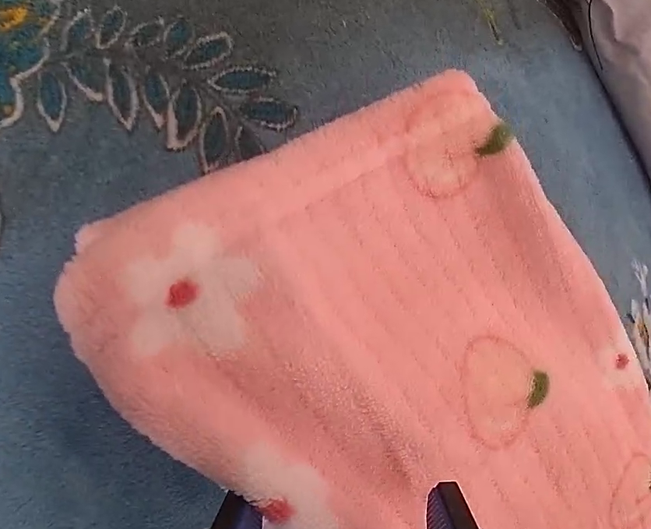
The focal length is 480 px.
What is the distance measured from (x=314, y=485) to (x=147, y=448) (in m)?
0.05

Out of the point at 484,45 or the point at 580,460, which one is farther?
the point at 484,45

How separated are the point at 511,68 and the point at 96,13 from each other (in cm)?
26.0

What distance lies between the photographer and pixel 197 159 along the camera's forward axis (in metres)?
0.16

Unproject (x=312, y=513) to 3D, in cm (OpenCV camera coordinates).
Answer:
(-0.4, 6.9, 12.0)

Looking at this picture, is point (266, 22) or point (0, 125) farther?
point (266, 22)

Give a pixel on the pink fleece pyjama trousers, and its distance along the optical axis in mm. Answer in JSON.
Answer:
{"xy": [373, 331], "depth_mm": 147}

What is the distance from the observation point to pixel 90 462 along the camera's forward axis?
0.373 feet

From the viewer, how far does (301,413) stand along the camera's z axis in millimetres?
127

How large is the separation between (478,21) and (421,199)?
0.689ft

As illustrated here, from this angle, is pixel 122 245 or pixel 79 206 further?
pixel 79 206

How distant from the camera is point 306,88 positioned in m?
0.19

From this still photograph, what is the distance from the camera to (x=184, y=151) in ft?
0.51

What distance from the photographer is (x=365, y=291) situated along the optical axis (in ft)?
0.49

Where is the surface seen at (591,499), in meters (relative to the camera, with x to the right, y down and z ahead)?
(0.129, 0.107, 0.182)

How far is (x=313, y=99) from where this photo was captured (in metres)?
0.19

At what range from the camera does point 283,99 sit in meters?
0.18

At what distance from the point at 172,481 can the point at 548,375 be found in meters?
0.15
